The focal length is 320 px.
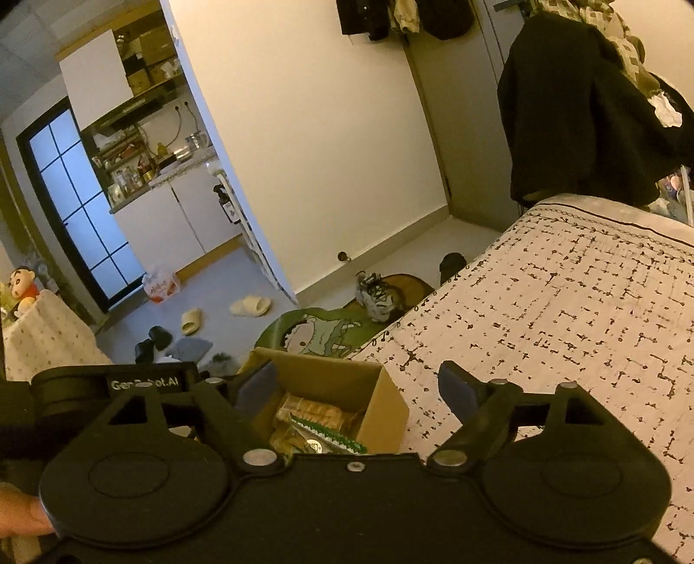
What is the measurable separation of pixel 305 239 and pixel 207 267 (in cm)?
127.1

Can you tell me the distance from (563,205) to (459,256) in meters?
0.765

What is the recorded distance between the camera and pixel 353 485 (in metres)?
0.050

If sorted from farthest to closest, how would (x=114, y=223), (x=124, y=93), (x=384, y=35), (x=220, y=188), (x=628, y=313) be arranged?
1. (x=114, y=223)
2. (x=124, y=93)
3. (x=220, y=188)
4. (x=384, y=35)
5. (x=628, y=313)

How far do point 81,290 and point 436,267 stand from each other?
294.0cm

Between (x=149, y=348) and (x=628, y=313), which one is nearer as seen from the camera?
(x=628, y=313)

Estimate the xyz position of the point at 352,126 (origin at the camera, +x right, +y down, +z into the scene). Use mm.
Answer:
(-16, -680, 1266)

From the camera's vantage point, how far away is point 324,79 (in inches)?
44.62

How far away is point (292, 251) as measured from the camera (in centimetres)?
133.8

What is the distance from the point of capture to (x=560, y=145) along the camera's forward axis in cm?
47.5

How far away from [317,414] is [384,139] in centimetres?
131.4

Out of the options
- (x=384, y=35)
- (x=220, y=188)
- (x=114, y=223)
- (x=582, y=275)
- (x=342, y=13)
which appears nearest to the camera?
(x=582, y=275)

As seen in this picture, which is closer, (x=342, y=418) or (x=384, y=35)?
(x=342, y=418)

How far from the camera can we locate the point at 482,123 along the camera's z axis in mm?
1172

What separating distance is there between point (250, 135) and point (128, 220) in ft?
4.983

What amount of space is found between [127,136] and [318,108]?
203.1 centimetres

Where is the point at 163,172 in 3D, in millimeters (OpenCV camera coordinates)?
(-1492, -882, 2076)

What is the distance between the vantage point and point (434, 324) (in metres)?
0.408

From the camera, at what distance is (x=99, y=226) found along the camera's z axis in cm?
218.8

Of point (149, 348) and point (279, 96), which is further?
point (149, 348)

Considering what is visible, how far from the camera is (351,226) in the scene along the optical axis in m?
1.432

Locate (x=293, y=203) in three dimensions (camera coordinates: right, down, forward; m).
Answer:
(-0.254, -0.335, 1.267)

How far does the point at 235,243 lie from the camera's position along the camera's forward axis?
2.360 metres
